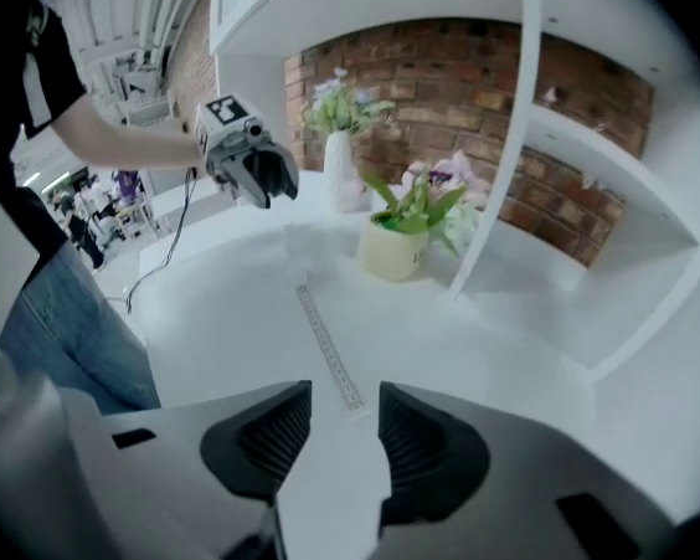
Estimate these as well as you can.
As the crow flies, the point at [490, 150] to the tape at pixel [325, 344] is 53 cm.
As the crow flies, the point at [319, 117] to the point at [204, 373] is 54 cm.
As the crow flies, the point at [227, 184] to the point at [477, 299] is 44 cm.
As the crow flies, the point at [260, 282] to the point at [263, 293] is 3 cm.
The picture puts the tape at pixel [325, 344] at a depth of 21 cm.
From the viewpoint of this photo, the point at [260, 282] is 29 cm away.
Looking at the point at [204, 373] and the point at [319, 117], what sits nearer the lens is the point at [204, 373].
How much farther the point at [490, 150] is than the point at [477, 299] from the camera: 6 cm.
